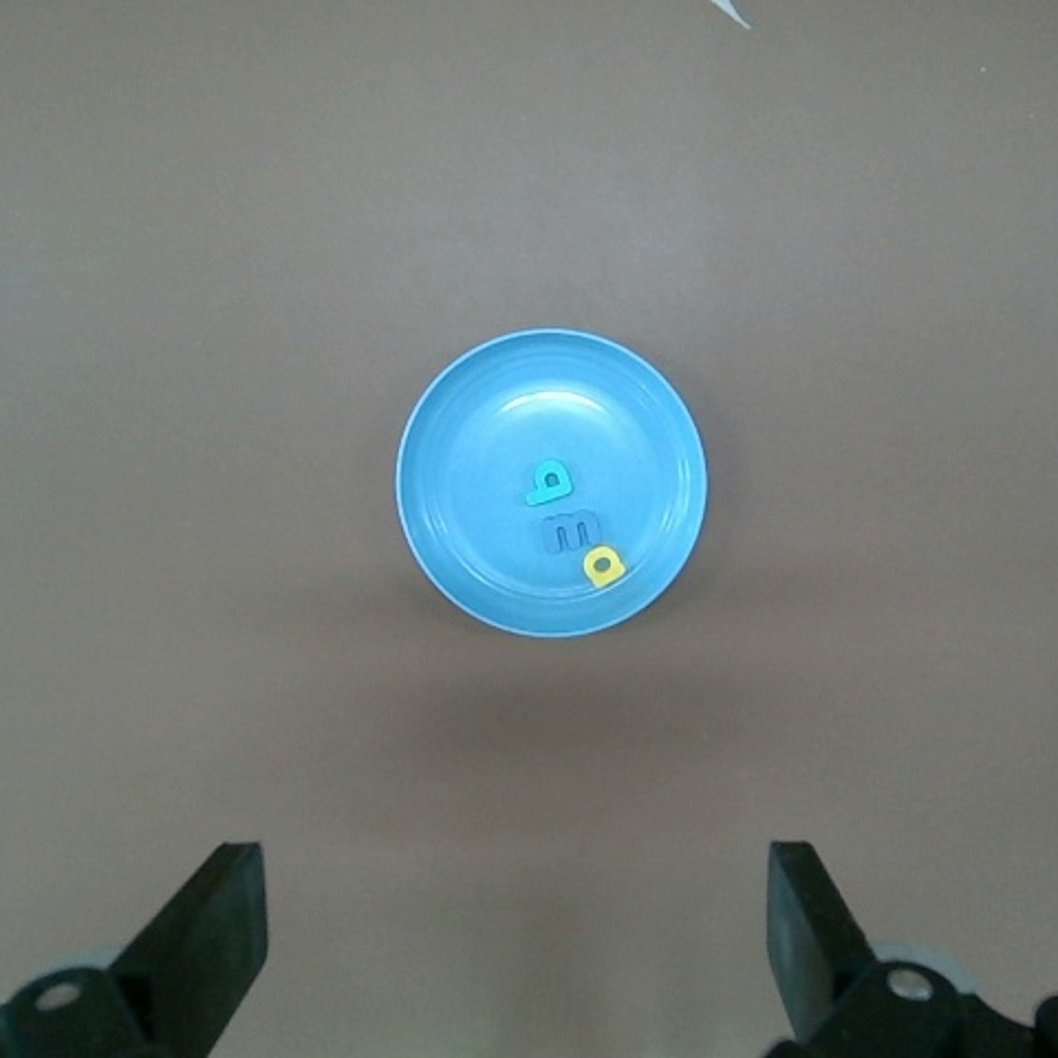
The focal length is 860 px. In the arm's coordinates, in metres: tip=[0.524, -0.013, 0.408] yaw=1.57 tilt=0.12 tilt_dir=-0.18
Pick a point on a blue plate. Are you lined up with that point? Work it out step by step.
Blue plate: pixel (549, 472)
Where the gripper would land: (570, 507)
Gap right in the image ≈ -0.012 m
Gap up in the image ≈ 0.024 m
Image right, in the arm's axes = (cos(yaw), sin(yaw)) = (cos(1.57), sin(1.57)) = (0.001, 1.000)
Image up, in the arm's axes = (-sin(yaw), cos(yaw)) = (-1.000, 0.001)
Move = gap right × image right + gap up × image up = -0.012 × (0.001, 1.000) + 0.024 × (-1.000, 0.001) = (-0.024, -0.012) m
Goal = tip + move = (0.524, -0.013) + (-0.024, -0.012) = (0.500, -0.025) m
Distance to move = √((-0.024)² + (-0.012)²) = 0.027 m
Lined up (within 0.02 m)? 0.027 ≥ 0.02, so no
